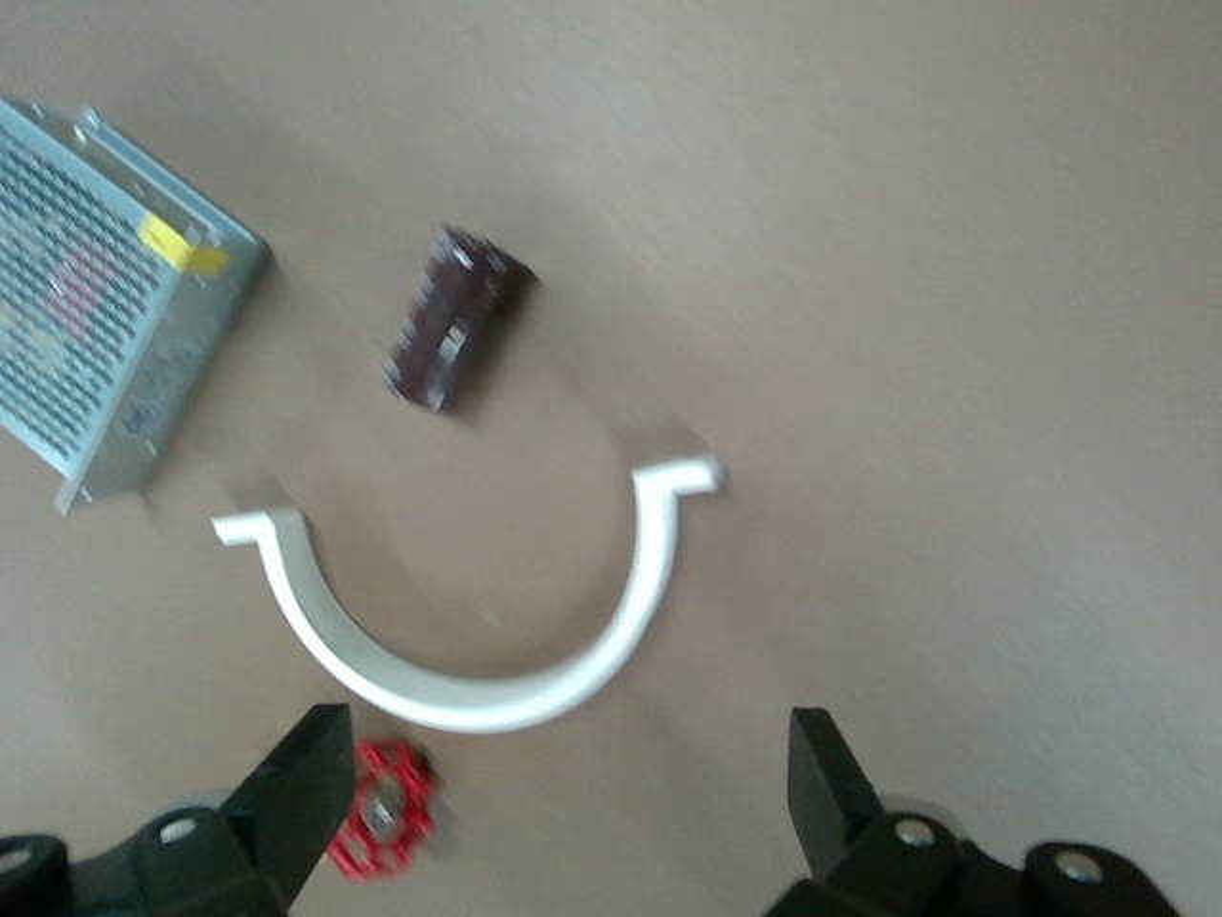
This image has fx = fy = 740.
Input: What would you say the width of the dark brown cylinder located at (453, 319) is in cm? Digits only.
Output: 2.7
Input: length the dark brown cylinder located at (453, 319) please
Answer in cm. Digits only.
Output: 6.2
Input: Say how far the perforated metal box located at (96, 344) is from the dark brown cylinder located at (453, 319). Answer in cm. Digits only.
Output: 14.1
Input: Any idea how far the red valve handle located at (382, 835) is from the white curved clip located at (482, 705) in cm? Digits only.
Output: 6.3
